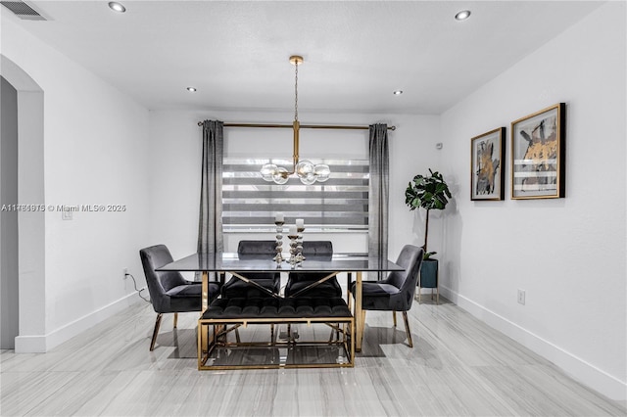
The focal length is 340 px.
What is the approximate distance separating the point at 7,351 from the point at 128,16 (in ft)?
9.73

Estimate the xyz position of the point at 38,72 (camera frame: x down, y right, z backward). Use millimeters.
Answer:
(-1140, -2309, -2865)

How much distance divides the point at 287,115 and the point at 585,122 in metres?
3.50

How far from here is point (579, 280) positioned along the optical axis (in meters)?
2.52

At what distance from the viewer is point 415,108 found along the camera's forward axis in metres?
4.72

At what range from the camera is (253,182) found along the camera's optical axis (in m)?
4.99

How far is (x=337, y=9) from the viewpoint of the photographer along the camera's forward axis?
7.80ft

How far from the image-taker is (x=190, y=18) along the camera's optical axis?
8.21 feet

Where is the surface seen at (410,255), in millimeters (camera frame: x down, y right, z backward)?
(442, 906, -3170)

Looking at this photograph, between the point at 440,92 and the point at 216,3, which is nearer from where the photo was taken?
the point at 216,3

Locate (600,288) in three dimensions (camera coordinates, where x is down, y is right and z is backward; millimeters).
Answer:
(551, 1978, -2354)

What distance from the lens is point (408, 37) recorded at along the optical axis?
9.07 ft

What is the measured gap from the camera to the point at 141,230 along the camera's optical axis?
465cm

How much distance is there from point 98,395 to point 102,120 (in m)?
2.84

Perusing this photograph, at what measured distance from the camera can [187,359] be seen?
9.12 feet

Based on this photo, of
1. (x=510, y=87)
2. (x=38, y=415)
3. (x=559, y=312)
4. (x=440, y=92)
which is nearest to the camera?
(x=38, y=415)

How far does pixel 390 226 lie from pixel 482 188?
4.97ft

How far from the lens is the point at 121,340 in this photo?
10.5 feet

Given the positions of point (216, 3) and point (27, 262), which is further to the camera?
point (27, 262)

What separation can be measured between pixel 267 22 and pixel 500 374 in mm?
3160

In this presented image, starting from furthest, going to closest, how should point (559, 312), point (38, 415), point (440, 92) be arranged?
1. point (440, 92)
2. point (559, 312)
3. point (38, 415)

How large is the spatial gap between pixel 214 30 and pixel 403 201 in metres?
3.45
